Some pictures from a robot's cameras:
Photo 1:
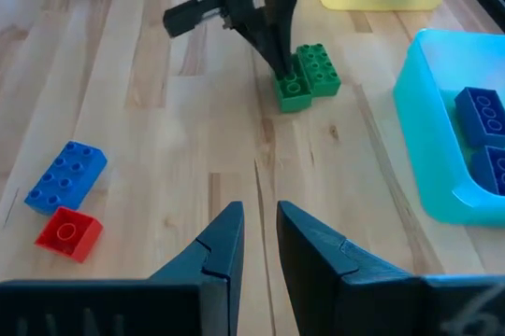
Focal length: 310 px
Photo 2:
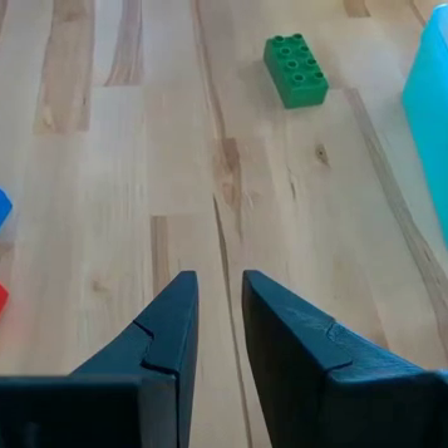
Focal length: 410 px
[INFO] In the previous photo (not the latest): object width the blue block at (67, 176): 36 millimetres
